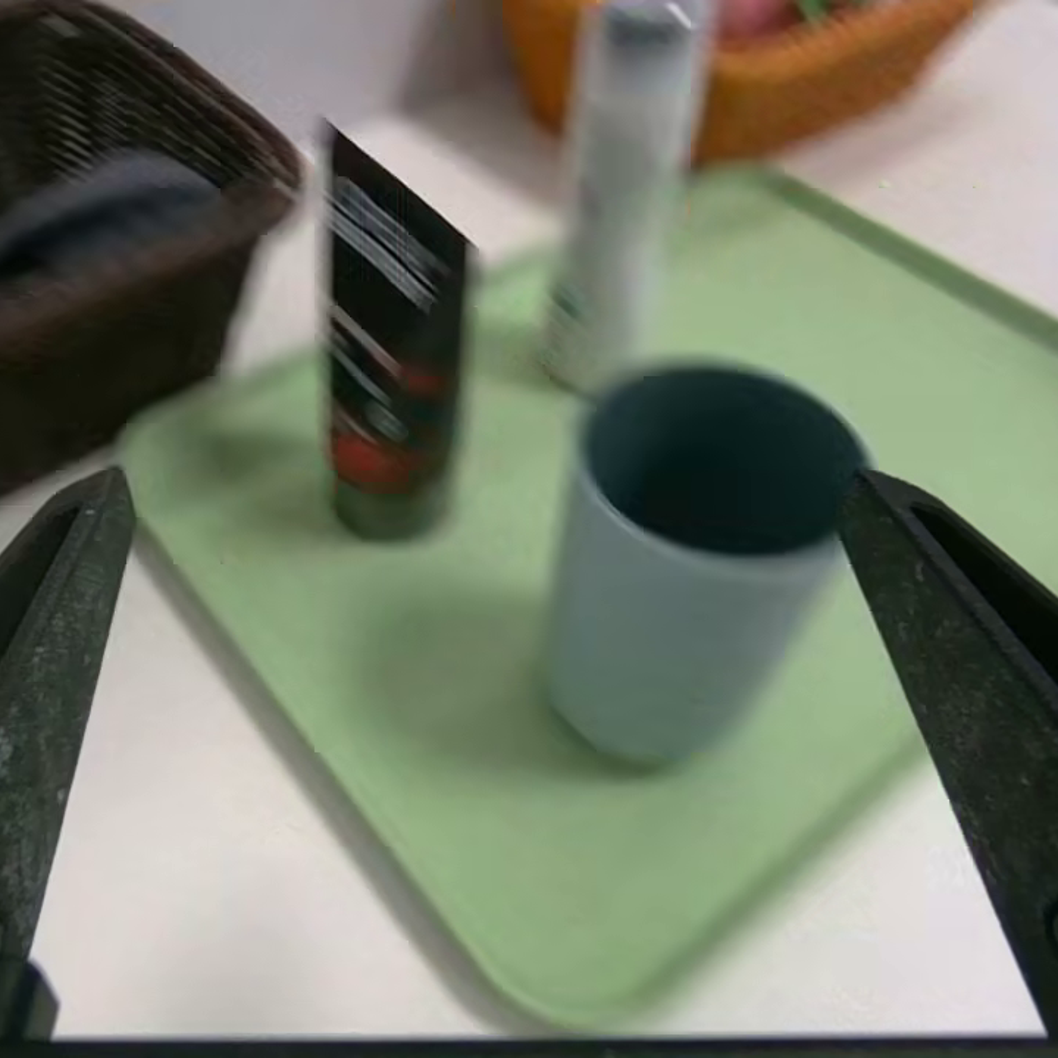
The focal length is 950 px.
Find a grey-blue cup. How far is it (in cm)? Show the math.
Location: (719, 460)
Opposite edges: (644, 763), (741, 371)
Size in pixels = √((741 − 644)² + (763 − 371)²) = 404 px
Real size ≈ 11.8 cm
Distance from the camera = focal length × real size ÷ size in pixels = 950 × 11.8 ÷ 404 = 27.7 cm
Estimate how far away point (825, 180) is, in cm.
50.9
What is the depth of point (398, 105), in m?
0.554
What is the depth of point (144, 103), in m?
0.378
